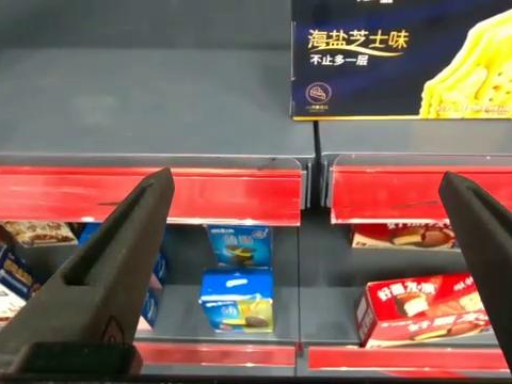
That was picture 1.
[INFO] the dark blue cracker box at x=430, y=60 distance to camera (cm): 20.5
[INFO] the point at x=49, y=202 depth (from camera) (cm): 25.2
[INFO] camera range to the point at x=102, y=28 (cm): 35.7
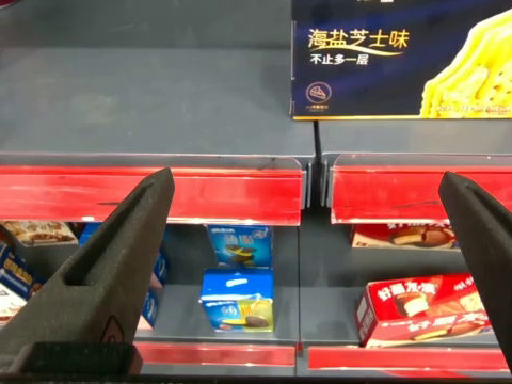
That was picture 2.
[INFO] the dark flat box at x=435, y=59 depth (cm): 20.4
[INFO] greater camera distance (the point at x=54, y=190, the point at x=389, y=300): point at x=389, y=300
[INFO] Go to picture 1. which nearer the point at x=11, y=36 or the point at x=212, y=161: point at x=212, y=161
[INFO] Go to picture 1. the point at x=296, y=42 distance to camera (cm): 20.3
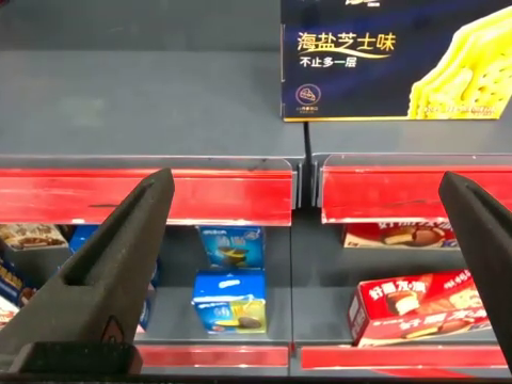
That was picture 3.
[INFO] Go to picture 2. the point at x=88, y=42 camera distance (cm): 34.0
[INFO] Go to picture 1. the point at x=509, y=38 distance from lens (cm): 19.1
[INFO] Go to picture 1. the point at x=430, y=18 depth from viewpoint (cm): 18.7
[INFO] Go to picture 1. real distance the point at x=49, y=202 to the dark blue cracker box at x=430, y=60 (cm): 26.8
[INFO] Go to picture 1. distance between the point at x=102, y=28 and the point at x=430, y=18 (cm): 30.8
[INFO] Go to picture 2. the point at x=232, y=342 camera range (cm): 55.3
